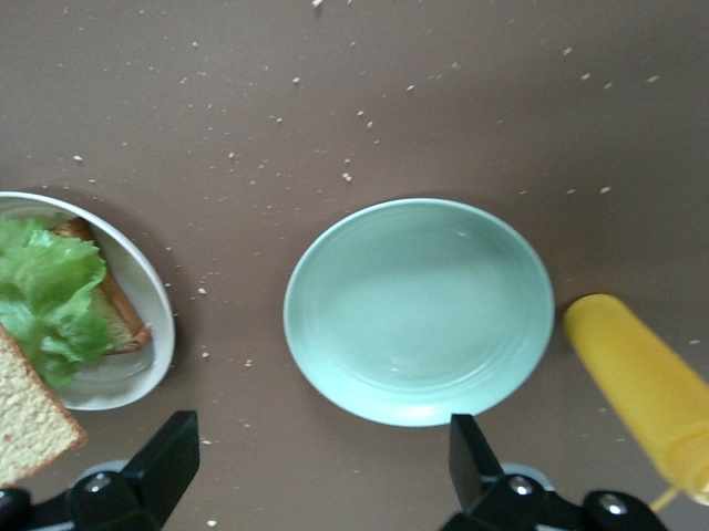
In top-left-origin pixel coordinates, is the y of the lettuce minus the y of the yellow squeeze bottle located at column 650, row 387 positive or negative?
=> negative
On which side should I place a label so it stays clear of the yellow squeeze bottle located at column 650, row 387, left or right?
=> left
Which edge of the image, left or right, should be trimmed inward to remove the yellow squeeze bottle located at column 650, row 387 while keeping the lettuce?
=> right
